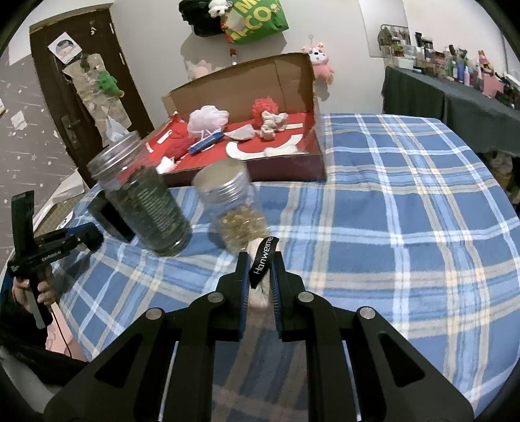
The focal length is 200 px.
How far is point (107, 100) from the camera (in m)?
1.010
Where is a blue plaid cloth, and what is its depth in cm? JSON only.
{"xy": [410, 230], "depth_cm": 14.2}
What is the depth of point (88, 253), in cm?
24.0
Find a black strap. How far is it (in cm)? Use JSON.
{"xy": [266, 249], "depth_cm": 11.8}
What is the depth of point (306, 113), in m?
0.395
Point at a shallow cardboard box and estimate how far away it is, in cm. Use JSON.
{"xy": [284, 78], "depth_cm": 35.9}
